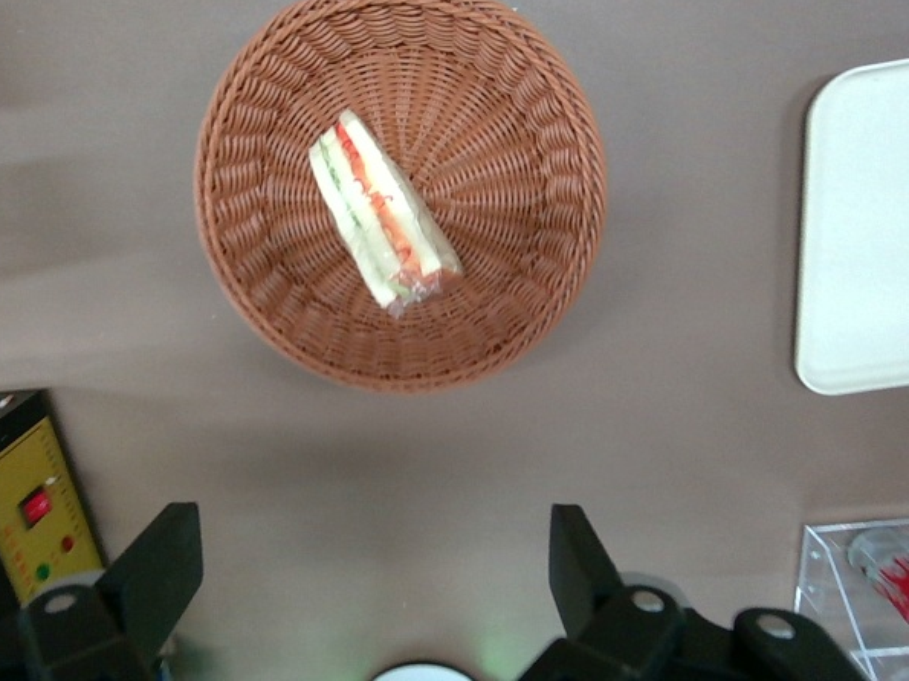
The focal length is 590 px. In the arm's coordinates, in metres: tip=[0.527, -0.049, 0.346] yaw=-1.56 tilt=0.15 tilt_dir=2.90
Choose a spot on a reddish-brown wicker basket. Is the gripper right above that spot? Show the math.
Reddish-brown wicker basket: pixel (469, 100)
Spot straight below the gripper: (415, 299)
Offset right in the image ≈ 0.036 m
Offset up in the image ≈ 0.122 m
Image right, in the arm's axes = (cos(yaw), sin(yaw)) = (cos(-1.56), sin(-1.56)) = (0.011, -1.000)
Image up, in the arm's axes = (-sin(yaw), cos(yaw)) = (1.000, 0.011)
Move = offset right · image right + offset up · image up = 0.036 · (0.011, -1.000) + 0.122 · (1.000, 0.011) = (0.122, -0.035) m
Target = tip + move = (0.527, -0.049) + (0.122, -0.035) = (0.649, -0.084) m
Distance to move = √(0.122² + (-0.035)²) = 0.127 m
Lined up (within 0.02 m)? 0.127 ≥ 0.02, so no
